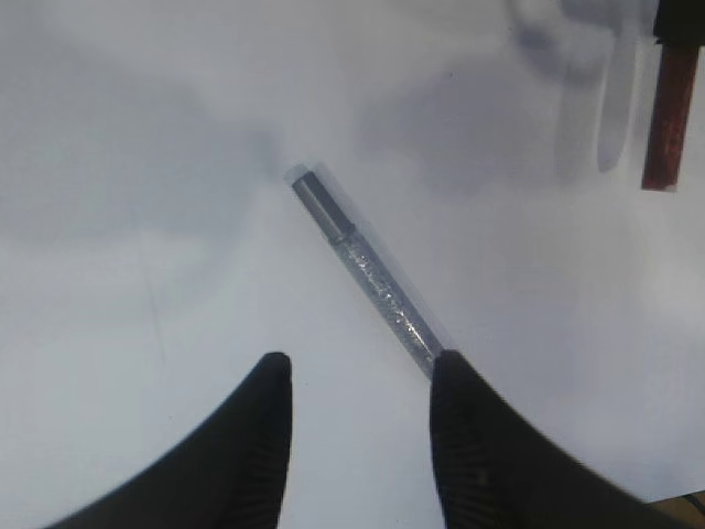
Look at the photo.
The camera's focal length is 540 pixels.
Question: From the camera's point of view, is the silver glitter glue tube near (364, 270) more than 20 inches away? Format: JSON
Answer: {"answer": false}

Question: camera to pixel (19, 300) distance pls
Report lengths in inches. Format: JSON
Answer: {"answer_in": 9.0}

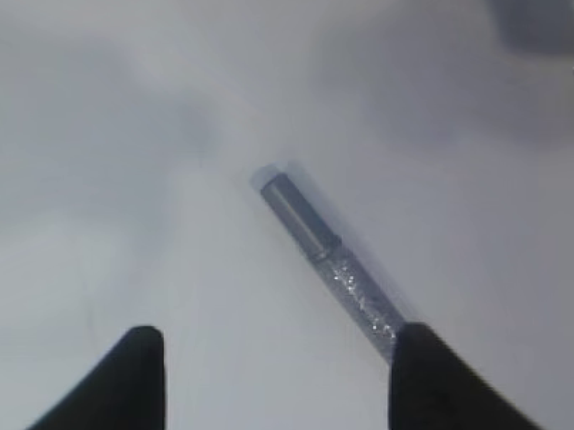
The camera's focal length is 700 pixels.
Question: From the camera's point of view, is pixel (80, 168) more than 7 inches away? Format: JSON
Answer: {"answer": true}

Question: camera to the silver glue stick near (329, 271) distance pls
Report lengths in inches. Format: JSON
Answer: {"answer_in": 9.8}

